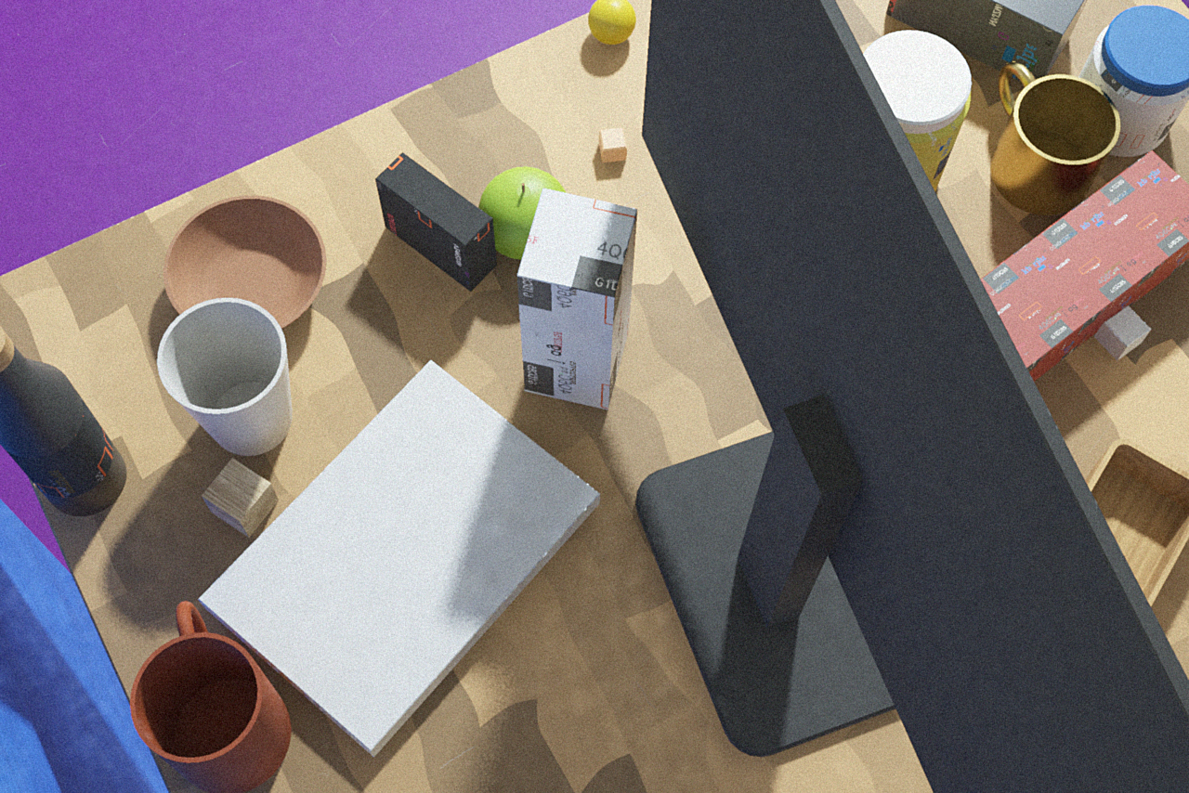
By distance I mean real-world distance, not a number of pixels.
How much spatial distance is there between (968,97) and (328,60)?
124.5 centimetres

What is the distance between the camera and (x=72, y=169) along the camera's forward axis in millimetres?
2157

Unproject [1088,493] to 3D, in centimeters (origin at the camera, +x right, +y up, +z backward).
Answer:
(19.5, -3.8, -63.7)

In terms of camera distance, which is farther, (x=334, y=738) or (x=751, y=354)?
(x=334, y=738)

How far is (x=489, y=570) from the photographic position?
1.139 metres

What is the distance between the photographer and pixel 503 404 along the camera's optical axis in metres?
1.213

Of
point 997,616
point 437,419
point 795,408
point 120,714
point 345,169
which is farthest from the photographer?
point 120,714

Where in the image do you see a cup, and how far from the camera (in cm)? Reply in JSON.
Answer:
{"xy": [229, 373], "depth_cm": 119.7}

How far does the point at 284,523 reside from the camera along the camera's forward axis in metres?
1.151

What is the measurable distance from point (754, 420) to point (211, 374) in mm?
402

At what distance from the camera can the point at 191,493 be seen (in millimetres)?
1182

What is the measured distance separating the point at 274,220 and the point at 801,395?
0.489 metres

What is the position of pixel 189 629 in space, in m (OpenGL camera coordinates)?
(-0.260, -0.150, -1.041)

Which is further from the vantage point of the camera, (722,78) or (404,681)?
(404,681)

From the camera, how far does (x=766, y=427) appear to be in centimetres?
120.9

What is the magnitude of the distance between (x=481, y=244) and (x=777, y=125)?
40.5 cm

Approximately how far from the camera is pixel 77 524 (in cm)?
117.1

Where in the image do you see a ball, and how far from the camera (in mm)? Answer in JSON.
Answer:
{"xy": [611, 20], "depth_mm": 1312}

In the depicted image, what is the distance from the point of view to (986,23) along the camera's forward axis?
130.1cm
